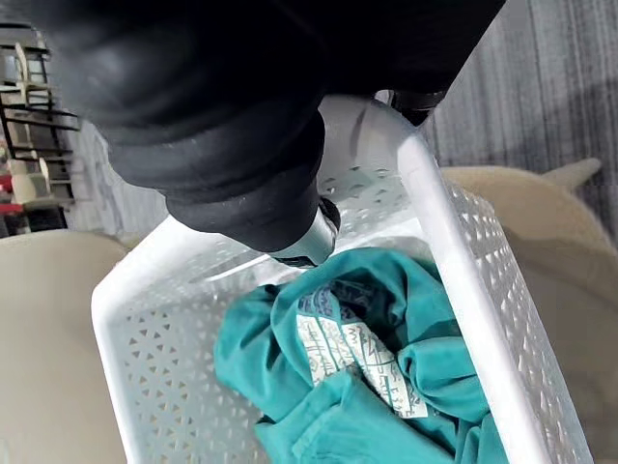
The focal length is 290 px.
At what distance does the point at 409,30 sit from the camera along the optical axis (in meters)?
0.063

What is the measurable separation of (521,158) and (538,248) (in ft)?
1.489

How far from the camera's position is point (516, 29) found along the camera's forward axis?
0.504 m

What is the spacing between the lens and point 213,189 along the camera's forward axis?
0.198 ft

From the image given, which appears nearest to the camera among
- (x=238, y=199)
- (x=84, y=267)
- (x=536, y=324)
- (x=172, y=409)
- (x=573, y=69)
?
(x=238, y=199)

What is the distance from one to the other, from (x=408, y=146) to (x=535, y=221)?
17.2 centimetres

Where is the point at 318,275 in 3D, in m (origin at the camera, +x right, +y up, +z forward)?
(0.012, -0.023, 0.200)

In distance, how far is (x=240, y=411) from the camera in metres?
0.240

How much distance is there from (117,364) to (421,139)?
235 millimetres

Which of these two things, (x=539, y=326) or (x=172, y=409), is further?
(x=172, y=409)

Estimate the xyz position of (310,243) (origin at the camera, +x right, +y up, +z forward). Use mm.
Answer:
(3, 0, 89)

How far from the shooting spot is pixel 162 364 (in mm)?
224

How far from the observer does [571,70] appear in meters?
0.467

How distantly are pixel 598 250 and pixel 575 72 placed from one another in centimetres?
47.1

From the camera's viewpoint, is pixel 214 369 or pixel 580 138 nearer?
pixel 214 369

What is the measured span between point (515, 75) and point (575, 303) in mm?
511

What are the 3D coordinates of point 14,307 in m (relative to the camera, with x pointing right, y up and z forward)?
(-0.336, -0.077, 0.339)

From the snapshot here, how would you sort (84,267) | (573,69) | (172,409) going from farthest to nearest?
(573,69), (84,267), (172,409)

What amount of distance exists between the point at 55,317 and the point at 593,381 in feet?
1.715

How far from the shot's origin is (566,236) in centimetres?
19.0

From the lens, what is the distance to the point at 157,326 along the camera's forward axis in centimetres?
22.9

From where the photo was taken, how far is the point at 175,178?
0.056 metres

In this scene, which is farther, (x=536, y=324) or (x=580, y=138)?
(x=580, y=138)
